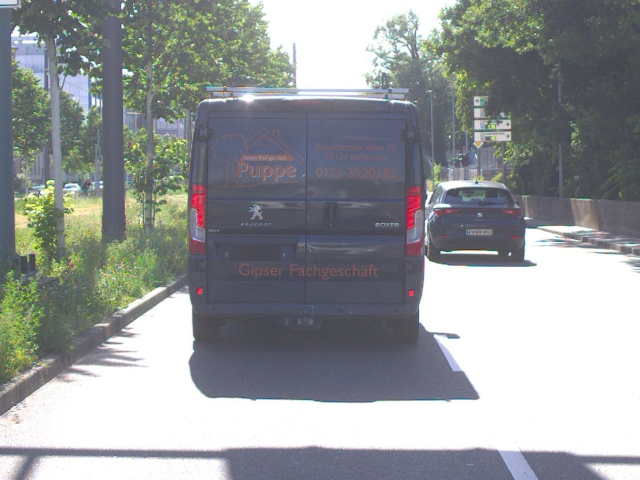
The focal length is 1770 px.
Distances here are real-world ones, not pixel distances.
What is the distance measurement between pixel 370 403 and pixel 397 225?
2843 millimetres

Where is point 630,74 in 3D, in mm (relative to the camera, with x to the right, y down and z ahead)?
(10123, -5364, 57465)

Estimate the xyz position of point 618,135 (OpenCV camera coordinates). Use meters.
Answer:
(8.90, -3.09, 52.83)

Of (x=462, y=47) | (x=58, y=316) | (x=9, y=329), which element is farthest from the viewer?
(x=462, y=47)

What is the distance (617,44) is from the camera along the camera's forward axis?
49880mm

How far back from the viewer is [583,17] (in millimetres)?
54998

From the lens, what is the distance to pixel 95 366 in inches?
537

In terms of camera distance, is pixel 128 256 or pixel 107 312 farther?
pixel 128 256

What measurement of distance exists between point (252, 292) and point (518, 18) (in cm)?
3894

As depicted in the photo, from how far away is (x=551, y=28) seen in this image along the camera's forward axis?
5530 cm

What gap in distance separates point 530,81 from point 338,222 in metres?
52.3

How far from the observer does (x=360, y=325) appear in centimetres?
1480

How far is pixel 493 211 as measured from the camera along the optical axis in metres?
30.7

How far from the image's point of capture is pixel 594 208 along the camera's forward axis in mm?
51698

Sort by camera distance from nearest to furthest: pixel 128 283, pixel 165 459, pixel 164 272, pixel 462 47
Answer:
1. pixel 165 459
2. pixel 128 283
3. pixel 164 272
4. pixel 462 47

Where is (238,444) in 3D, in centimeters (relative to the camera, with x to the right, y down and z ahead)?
(-45, 113, 988)

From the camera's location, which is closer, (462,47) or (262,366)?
(262,366)

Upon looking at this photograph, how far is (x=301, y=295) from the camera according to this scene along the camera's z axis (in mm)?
14507

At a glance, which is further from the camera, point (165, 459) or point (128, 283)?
point (128, 283)

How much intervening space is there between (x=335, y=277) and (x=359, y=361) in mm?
755

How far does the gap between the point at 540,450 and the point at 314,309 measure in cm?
487

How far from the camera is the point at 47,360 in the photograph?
41.8 feet

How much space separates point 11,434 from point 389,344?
581 centimetres
